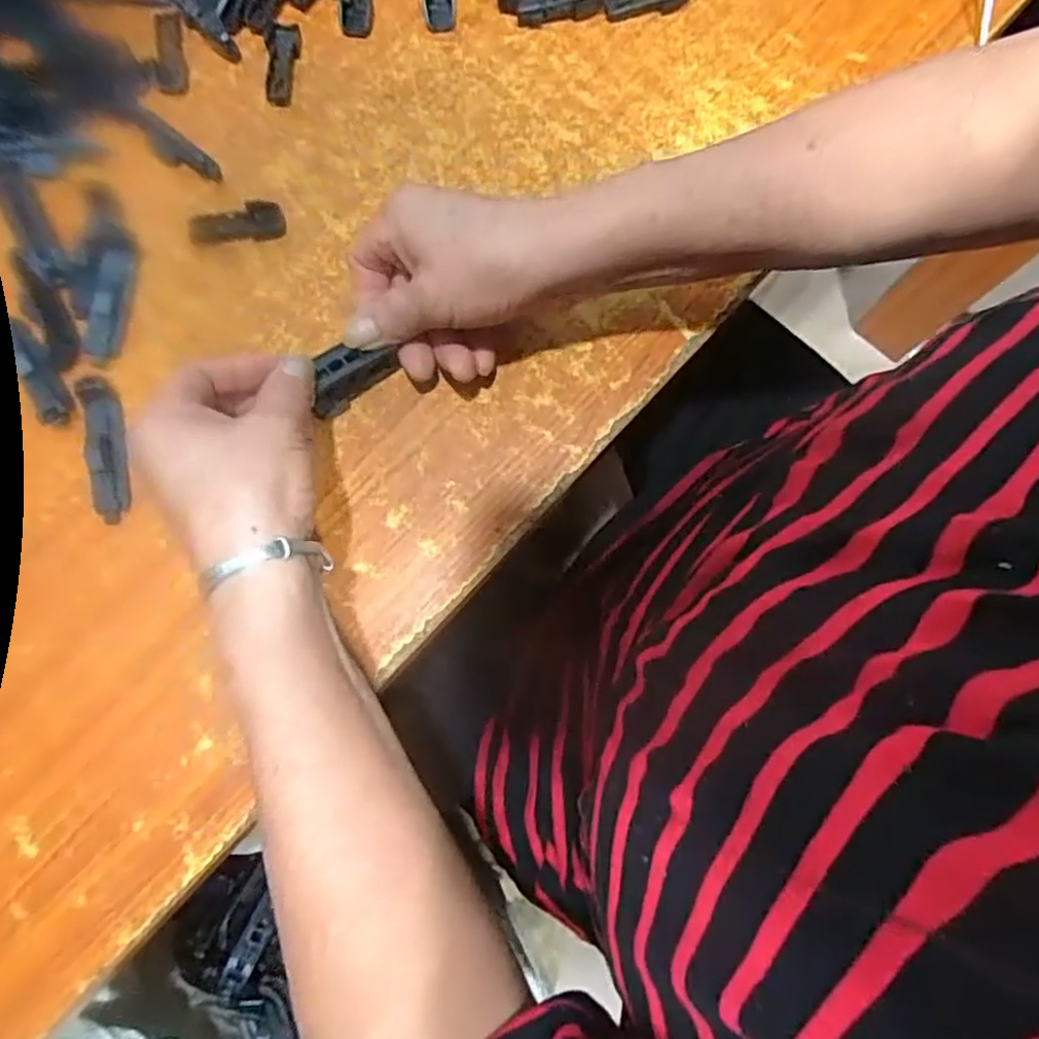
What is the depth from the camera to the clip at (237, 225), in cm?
38.9
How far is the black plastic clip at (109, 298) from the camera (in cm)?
37.9
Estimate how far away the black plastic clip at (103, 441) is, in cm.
36.2
